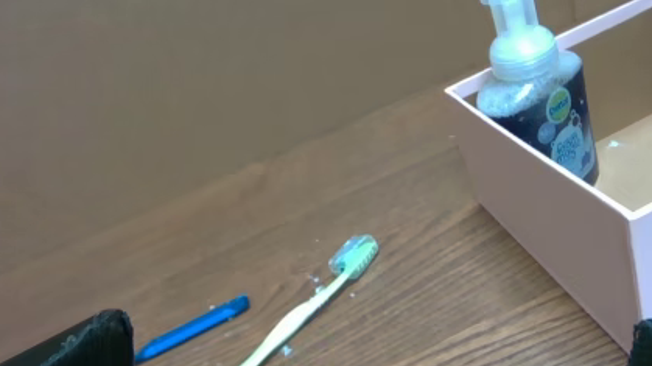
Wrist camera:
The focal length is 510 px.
gripper advance to level with the green toothbrush	24.0 centimeters
the green toothbrush side relative to gripper (left/right)	left
